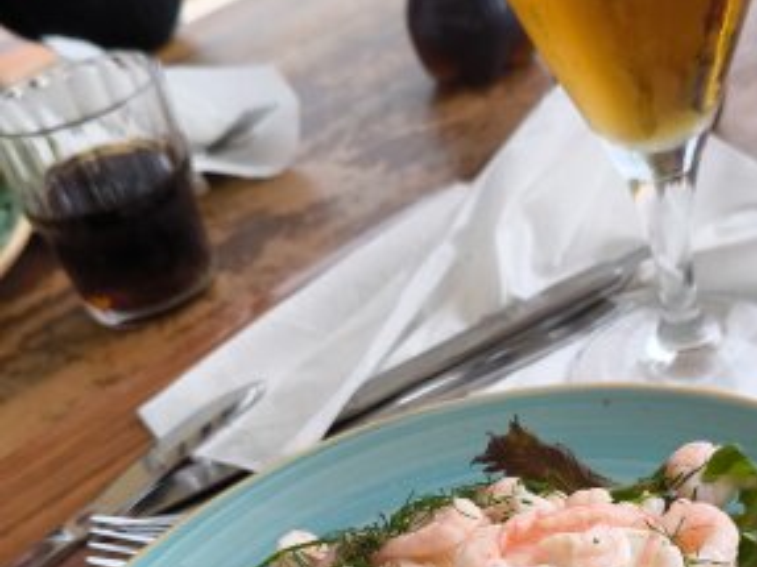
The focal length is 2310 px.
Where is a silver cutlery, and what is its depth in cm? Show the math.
Pixel: (220, 476)
Endpoints: (88, 544), (610, 307)
Apparent size = sqrt((610 - 88)**2 + (544 - 307)**2) = 573 px
Physical size ~ 17.3 cm
Distance = focal length * physical size / apparent size = 2310 * 17.3 / 573 = 69.7 cm
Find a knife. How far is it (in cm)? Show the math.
Pixel: (439, 365)
Endpoints: (149, 507), (644, 254)
Apparent size = sqrt((644 - 149)**2 + (507 - 254)**2) = 556 px
Physical size ~ 17.5 cm
Distance = focal length * physical size / apparent size = 2310 * 17.5 / 556 = 72.7 cm
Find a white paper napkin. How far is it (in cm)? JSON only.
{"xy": [552, 241], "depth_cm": 79.6}
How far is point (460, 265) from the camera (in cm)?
79.1
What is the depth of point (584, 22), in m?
0.647
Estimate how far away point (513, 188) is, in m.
0.815
